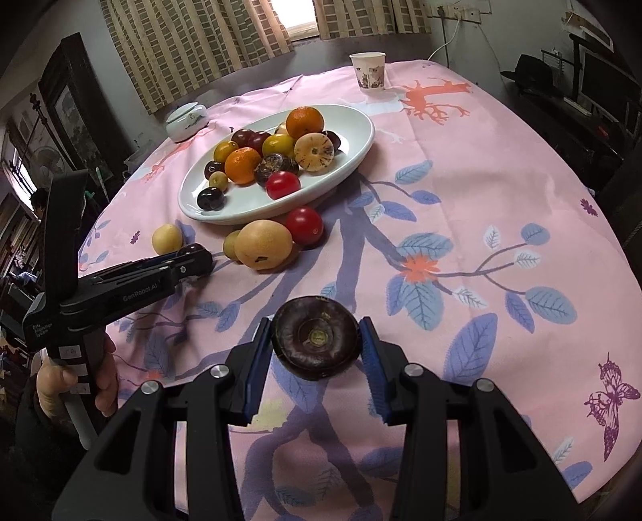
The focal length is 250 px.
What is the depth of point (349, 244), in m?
0.19
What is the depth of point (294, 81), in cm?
57.1
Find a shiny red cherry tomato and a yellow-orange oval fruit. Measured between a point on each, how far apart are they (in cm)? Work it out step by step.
Shiny red cherry tomato: pixel (304, 223), depth ≈ 18.7 cm
Yellow-orange oval fruit: pixel (264, 243), depth ≈ 17.0 cm
Gap across the image ≈ 3.2 cm
Depth gap = 18.7 - 17.0 = 1.7 cm
Distance = √(gap across the image² + depth gap²) = √(3.2² + 1.7²) = 3.6 cm
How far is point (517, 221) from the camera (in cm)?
15.2
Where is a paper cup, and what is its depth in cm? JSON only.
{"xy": [368, 64], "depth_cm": 35.0}
